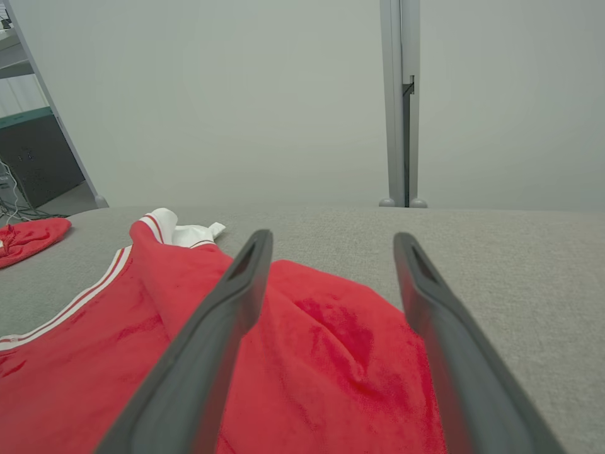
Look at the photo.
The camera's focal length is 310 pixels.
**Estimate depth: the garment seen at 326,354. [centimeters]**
Approx. 18.8cm

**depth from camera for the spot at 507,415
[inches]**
Approx. 2.0in

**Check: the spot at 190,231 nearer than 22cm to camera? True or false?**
False

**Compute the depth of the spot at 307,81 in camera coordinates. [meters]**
Approx. 0.633m

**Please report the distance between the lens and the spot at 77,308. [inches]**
Approx. 12.1in

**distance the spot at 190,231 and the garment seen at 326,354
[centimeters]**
Approx. 25.5cm

